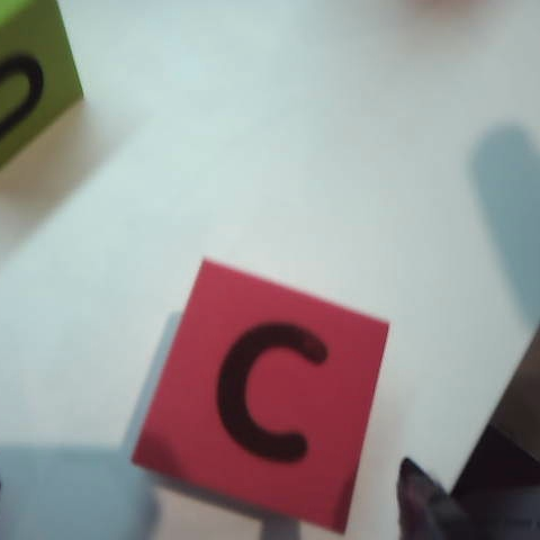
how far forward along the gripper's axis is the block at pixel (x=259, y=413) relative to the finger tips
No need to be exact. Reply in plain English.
The block at pixel (x=259, y=413) lies ahead of the gripper tips, along the gripper axis, by 2 centimetres.
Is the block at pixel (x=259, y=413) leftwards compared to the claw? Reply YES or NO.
NO
